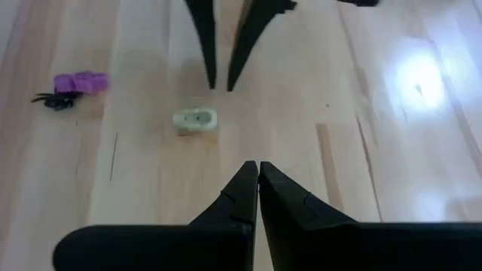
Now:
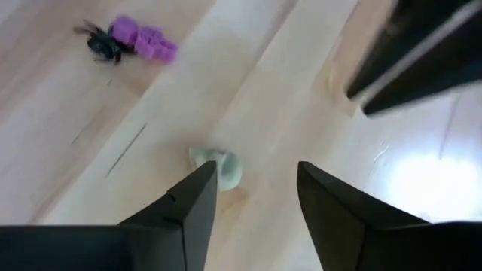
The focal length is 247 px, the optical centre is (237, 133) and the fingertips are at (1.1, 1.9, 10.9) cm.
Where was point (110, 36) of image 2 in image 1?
[57, 93]
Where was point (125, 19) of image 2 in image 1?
[59, 76]
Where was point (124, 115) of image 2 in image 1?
[98, 137]
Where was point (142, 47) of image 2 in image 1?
[82, 86]
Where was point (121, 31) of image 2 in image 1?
[61, 83]
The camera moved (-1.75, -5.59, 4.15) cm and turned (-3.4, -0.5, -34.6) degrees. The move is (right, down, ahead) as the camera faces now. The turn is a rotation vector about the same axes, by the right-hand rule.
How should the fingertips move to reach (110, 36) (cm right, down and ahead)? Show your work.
Match in image 1: (57, 93)
Lens distortion: small
Corrected for the turn = (57, 93) rotated by (3.4, 0.5, 34.6) degrees = (116, -18)
Parallax in y = -18 − 36 = -54 px
Pixels from centre = -18 − 133 = -151 px
Depth = (focal length × move down − pixels from centre × move ahead) / parallax = (247 × (-5.59) − (-151) × 4.15) / (-54) = (-1380.73 − (-626.65)) / (-54) = -754.08 / (-54) = 14.0 cm
Right of the camera ≈ -7.4 cm
Down from the camera ≈ -5.5 cm
Offset = (right, down, depth) − fingertips = (-7.4, -5.5, 14.0) − (1.1, 1.9, 10.9) = (-8.5, -7.4, 3.1) cm
If I closed now, would that point be between the fingertips? no
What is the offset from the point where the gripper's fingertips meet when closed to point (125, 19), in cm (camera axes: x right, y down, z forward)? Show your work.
Match in image 1: (59, 76)
Lens distortion: small
Corrected for the turn = (59, 76) rotated by (3.4, 0.5, 34.6) degrees = (127, -32)
Parallax in y = -32 − 19 = -51 px
Pixels from centre = -32 − 133 = -165 px
Depth = (focal length × move down − pixels from centre × move ahead) / parallax = (247 × (-5.59) − (-165) × 4.15) / (-51) = (-1380.73 − (-684.75)) / (-51) = -695.98 / (-51) = 13.6 cm
Right of the camera ≈ -6.3 cm
Down from the camera ≈ -6.4 cm
Offset = (right, down, depth) − fingertips = (-6.3, -6.4, 13.6) − (1.1, 1.9, 10.9) = (-7.4, -8.3, 2.7) cm
If I closed now, would that point be between the fingertips? no
